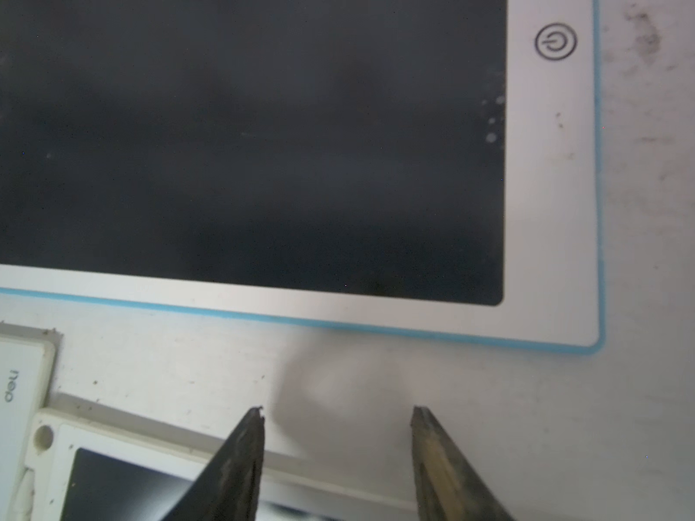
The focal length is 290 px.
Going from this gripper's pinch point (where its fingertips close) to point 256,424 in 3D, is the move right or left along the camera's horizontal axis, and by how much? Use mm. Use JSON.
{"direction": "left", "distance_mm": 22}

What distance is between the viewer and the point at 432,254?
0.315 ft

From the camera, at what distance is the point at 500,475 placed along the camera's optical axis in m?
0.090

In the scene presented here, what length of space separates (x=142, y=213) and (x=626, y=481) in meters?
0.173

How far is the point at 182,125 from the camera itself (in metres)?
0.106

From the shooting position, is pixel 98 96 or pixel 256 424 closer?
pixel 256 424

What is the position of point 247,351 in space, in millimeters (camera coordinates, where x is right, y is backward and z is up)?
(-34, -98, -29)

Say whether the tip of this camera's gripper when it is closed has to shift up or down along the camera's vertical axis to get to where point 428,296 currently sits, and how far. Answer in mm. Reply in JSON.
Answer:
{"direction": "up", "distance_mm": 40}

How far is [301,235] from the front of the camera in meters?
0.099

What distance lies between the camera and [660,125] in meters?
0.097

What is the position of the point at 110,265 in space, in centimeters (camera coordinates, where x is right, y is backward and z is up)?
(-8.9, -10.3, -0.2)

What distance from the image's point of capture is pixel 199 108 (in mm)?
106

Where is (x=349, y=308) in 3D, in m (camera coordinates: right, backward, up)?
(0.000, -0.097, -0.015)

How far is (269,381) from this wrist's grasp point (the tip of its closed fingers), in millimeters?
24

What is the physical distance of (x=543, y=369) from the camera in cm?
9.2

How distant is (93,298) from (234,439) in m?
0.078

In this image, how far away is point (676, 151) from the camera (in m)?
0.096

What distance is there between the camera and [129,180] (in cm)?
10.6

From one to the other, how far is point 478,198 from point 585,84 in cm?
4.8

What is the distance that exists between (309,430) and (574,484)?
7.8 centimetres

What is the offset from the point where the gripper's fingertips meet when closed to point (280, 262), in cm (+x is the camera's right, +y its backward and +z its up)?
(-1.8, -0.4, 5.0)

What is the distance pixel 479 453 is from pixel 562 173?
8.4 centimetres

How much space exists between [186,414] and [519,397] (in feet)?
0.353
